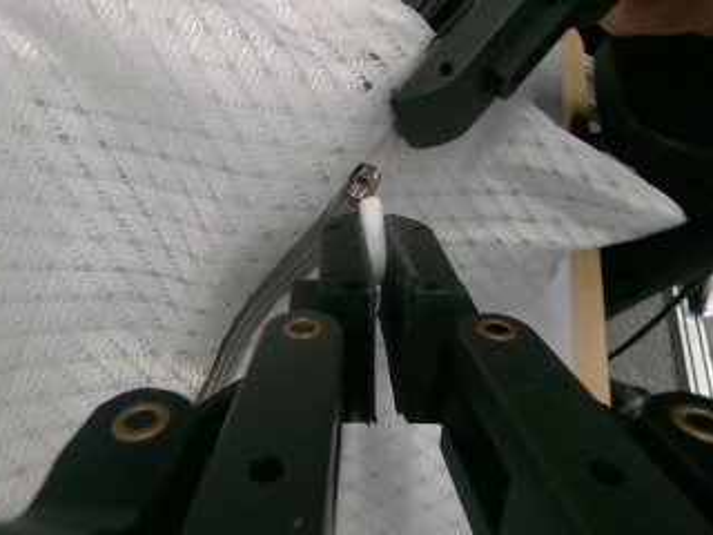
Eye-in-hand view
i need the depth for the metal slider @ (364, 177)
The metal slider @ (364, 177) sits about 147 millimetres away.
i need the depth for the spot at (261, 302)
The spot at (261, 302) sits about 140 millimetres away.
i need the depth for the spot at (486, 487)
The spot at (486, 487) sits about 68 millimetres away.
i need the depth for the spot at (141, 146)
The spot at (141, 146) sits about 136 millimetres away.
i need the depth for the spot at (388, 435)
The spot at (388, 435) sits about 137 millimetres away.
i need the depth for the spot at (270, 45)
The spot at (270, 45) sits about 133 millimetres away.
